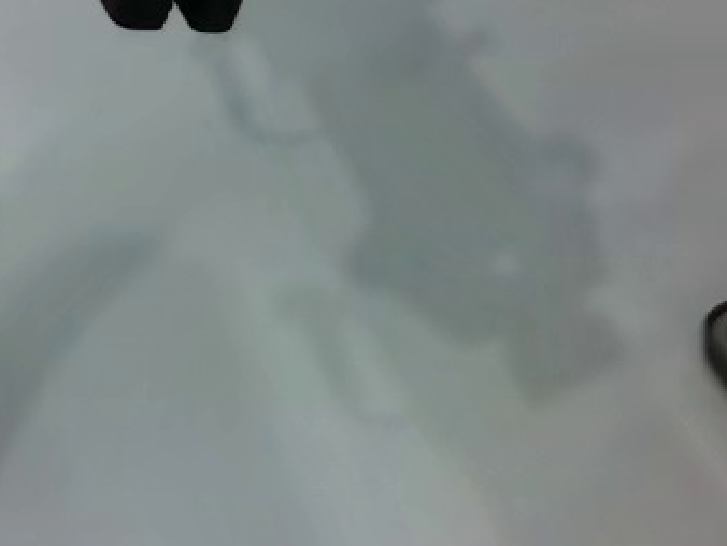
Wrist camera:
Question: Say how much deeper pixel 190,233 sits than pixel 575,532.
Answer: 7.9 centimetres

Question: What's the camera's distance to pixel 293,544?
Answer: 34.1 centimetres

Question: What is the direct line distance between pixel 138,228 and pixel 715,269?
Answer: 17.4 centimetres

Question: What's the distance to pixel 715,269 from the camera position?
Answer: 36.0 centimetres

